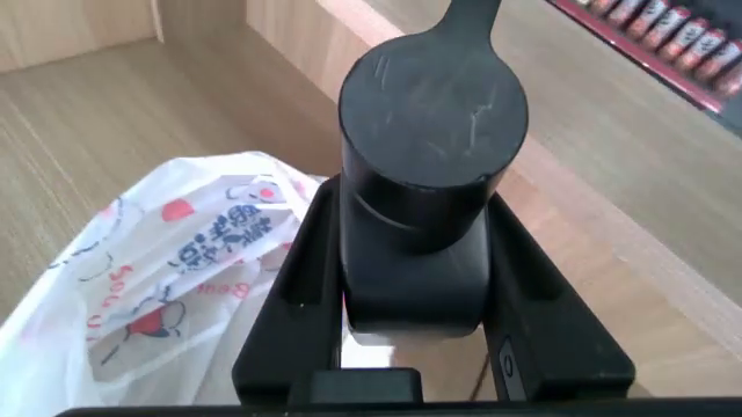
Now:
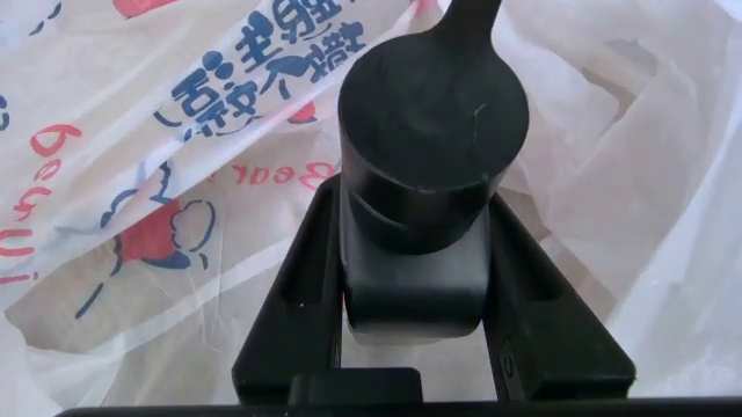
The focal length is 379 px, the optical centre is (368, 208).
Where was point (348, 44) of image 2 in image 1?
[262, 227]
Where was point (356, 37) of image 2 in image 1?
[266, 224]
